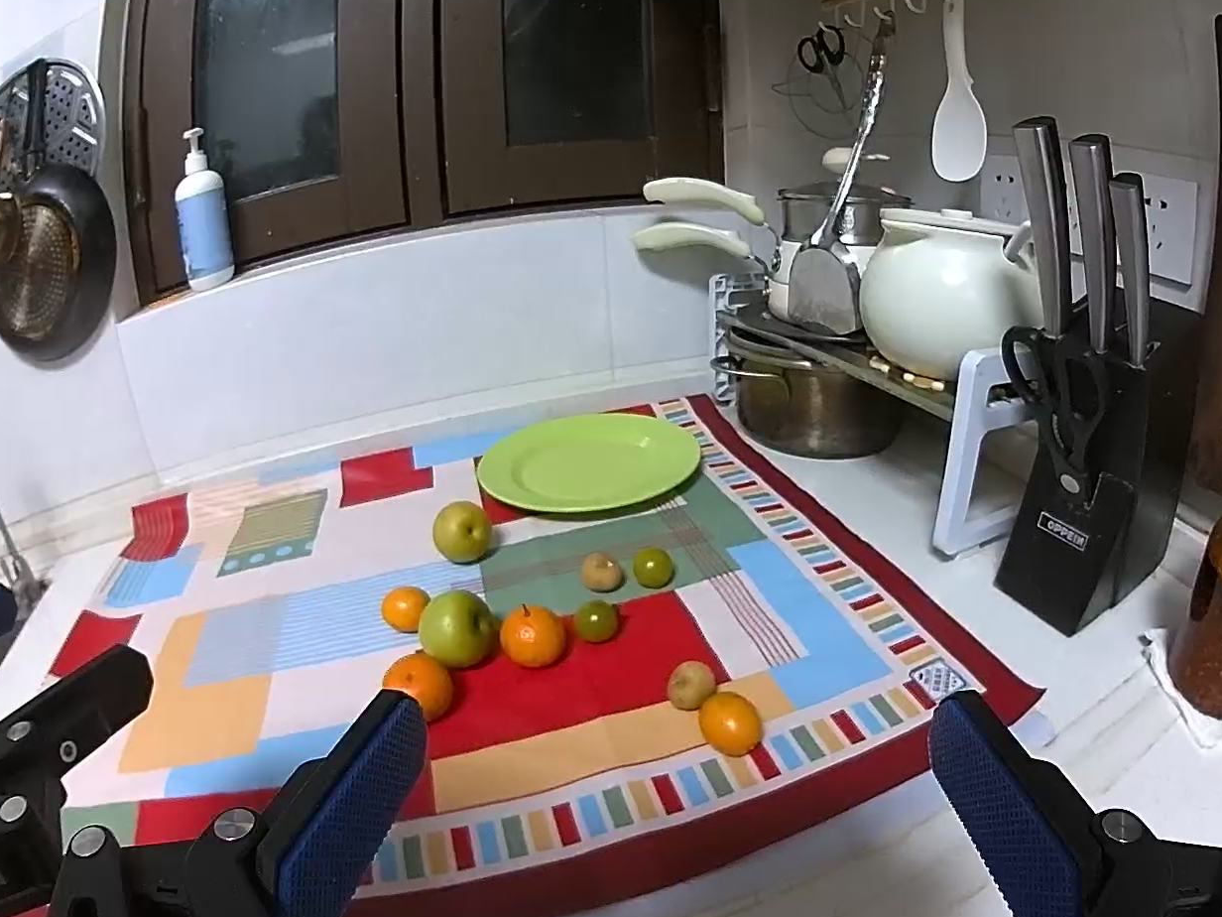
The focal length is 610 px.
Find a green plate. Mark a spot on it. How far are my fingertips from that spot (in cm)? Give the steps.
Where the fingertips would meet: at (684, 677), depth: about 12.9 cm
Green plate: at (578, 461), depth: about 62.0 cm
Forward = object depth - fingertip depth = 62.0 - 12.9 = 49.1 cm
Right of the fingertips: about -10.4 cm
Down from the fingertips: about -8.5 cm
Distance = sqrt(forward^2 + right^2 + down^2) = sqrt(49.1^2 + (-10.4)^2 + (-8.5)^2) = 50.9 cm
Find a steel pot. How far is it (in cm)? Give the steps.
Position in the image: (794, 404)
Edge pixels: (738, 383), (890, 442)
Size in the image = sqrt((890 - 738)^2 + (442 - 383)^2) = 163 px
Actual size: about 17.7 cm
Depth = focal length * actual size / size in the image = 610 * 17.7 / 163 = 66.2 cm
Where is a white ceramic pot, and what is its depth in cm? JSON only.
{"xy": [947, 283], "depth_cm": 38.8}
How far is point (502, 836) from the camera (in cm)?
26.1
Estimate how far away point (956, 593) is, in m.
0.420
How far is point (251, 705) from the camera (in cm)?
32.3
